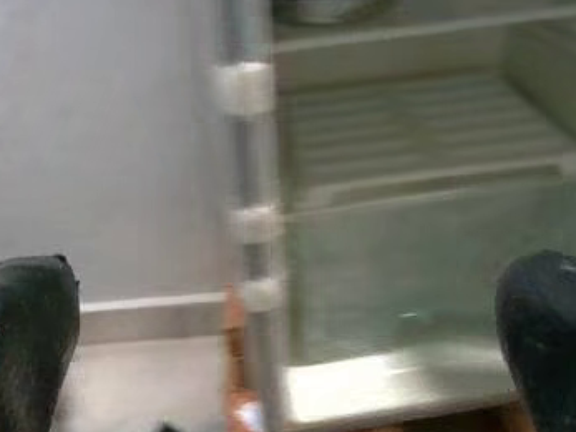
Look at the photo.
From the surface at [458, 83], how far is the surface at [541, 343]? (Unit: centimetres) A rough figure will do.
approx. 84 cm
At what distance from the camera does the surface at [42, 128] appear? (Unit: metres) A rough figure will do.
approx. 0.96 m
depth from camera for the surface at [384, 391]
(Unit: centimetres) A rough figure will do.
approx. 78 cm
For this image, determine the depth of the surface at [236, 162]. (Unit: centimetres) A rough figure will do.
approx. 53 cm
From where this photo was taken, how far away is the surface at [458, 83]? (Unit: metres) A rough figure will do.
approx. 0.88 m
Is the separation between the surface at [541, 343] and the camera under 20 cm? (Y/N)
Y
